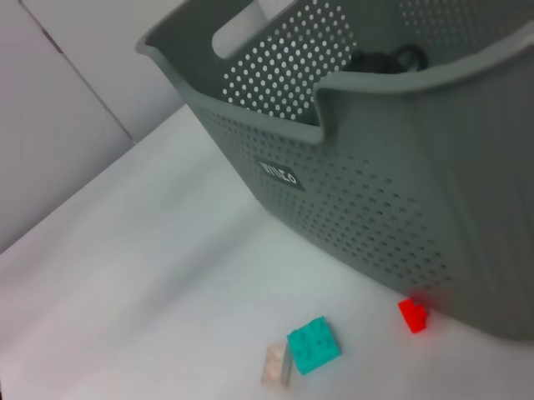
What size is the small red block seen at 414,312 along its longest edge? Reply in plain English.

The object referred to as the small red block seen at 414,312 is roughly 2 centimeters long.

Can you estimate how wide the teal block seen at 312,343 actually is? Reply in plain English.

Width-wise, the teal block seen at 312,343 comes in at 3 centimeters.

What is the distance between the camera and the small dark label seen at 282,174? Reply in plain English.

The small dark label seen at 282,174 is at a depth of 35 centimeters.

